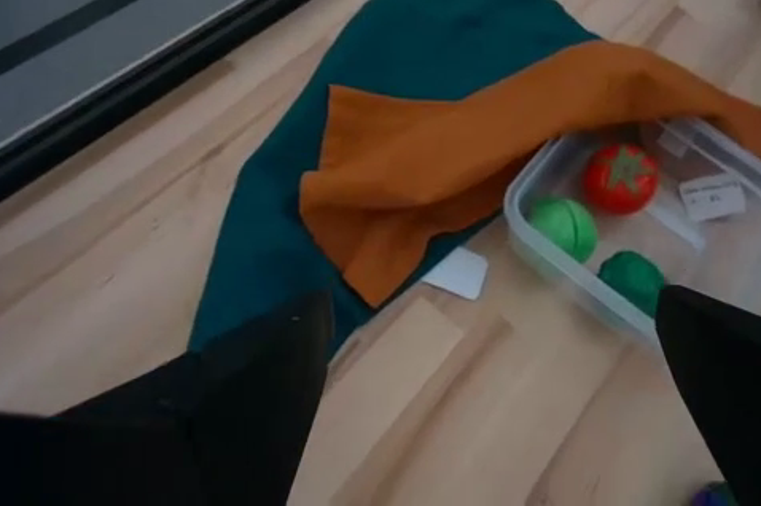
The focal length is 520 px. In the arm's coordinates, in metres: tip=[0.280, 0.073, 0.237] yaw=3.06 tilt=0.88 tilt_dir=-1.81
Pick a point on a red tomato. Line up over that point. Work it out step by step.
Red tomato: at (620, 177)
Going straight down, the gripper lands at: (392, 445)
Error right in the image ≈ 0.149 m
Error up in the image ≈ 0.178 m
Image right, in the arm's axes = (cos(yaw), sin(yaw)) = (cos(3.06), sin(3.06)) = (-0.997, 0.082)
Image up, in the arm's axes = (-sin(yaw), cos(yaw)) = (-0.082, -0.997)
Move = error right × image right + error up × image up = 0.149 × (-0.997, 0.082) + 0.178 × (-0.082, -0.997) = (-0.163, -0.165) m
Target = tip + move = (0.280, 0.073) + (-0.163, -0.165) = (0.117, -0.092) m
Length of the move = √((-0.163)² + (-0.165)²) = 0.232 m
Lined up already (within 0.02 m)? 0.232 ≥ 0.02, so no
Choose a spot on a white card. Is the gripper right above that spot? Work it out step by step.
White card: at (456, 272)
Going straight down, the gripper lands at: (392, 445)
Error right in the image ≈ 0.039 m
Error up in the image ≈ 0.116 m
Image right, in the arm's axes = (cos(yaw), sin(yaw)) = (cos(3.06), sin(3.06)) = (-0.997, 0.082)
Image up, in the arm's axes = (-sin(yaw), cos(yaw)) = (-0.082, -0.997)
Move = error right × image right + error up × image up = 0.039 × (-0.997, 0.082) + 0.116 × (-0.082, -0.997) = (-0.048, -0.112) m
Target = tip + move = (0.280, 0.073) + (-0.048, -0.112) = (0.232, -0.039) m
Length of the move = √((-0.048)² + (-0.112)²) = 0.122 m
Lined up (within 0.02 m)? 0.122 ≥ 0.02, so no
